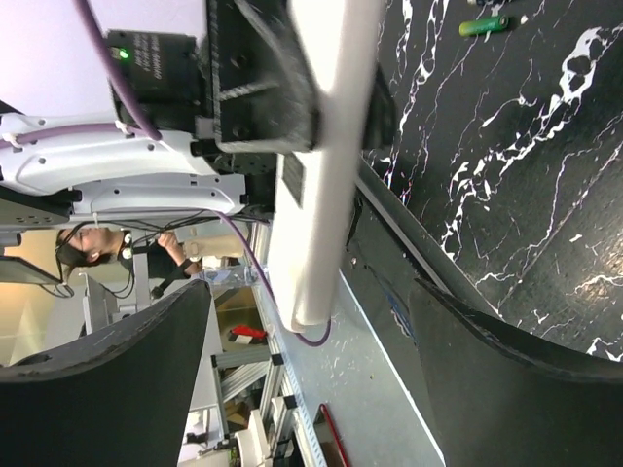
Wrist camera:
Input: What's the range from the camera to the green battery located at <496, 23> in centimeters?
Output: 28.8
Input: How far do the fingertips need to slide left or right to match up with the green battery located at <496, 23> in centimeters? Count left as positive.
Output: -14.1
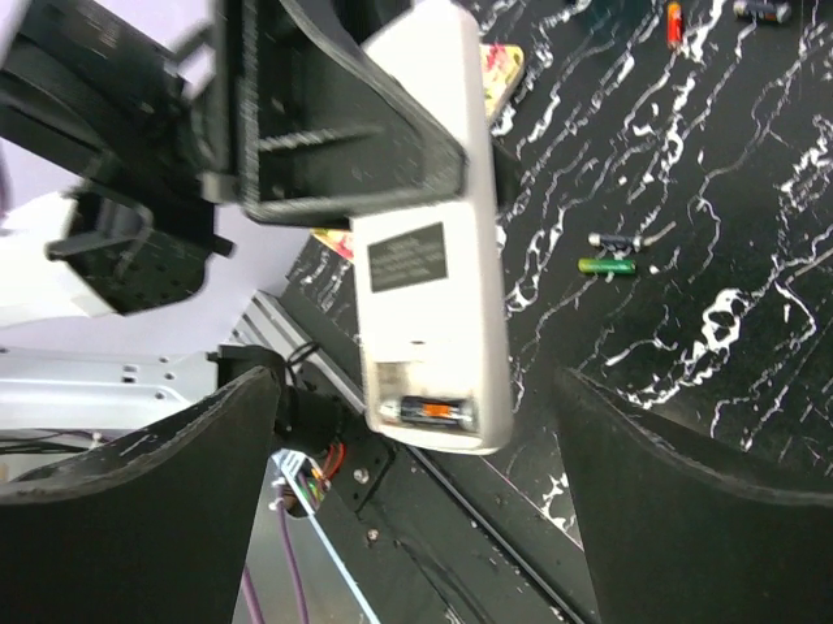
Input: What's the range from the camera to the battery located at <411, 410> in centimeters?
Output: 16.0
